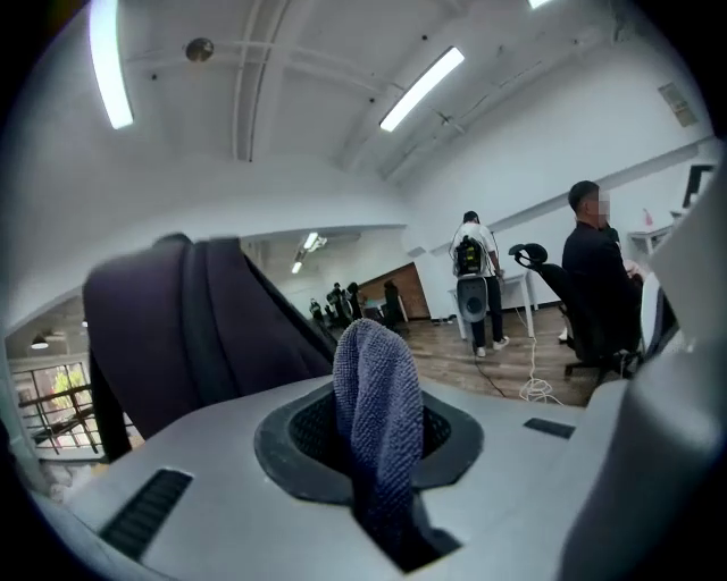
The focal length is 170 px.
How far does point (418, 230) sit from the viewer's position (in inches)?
128.95

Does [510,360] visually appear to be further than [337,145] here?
No

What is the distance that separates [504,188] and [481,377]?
2.587m

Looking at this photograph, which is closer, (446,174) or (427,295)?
(446,174)

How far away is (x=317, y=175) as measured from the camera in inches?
95.49

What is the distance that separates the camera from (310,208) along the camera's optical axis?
2303 mm

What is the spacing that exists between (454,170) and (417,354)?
3.042 metres

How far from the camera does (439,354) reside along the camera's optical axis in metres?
2.091

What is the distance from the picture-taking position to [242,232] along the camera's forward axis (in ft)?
5.902

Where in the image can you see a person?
(599, 274)

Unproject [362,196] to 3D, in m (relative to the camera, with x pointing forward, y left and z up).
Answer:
(2.827, 0.031, 1.657)

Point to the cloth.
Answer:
(378, 410)

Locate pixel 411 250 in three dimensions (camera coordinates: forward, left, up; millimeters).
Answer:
(3428, -969, 827)

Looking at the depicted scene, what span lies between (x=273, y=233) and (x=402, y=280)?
3069 millimetres

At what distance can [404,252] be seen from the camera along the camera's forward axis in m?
3.665

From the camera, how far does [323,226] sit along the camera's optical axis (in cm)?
237.0

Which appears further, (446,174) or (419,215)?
(419,215)

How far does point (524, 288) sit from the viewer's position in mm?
1526

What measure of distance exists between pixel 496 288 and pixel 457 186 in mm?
1932
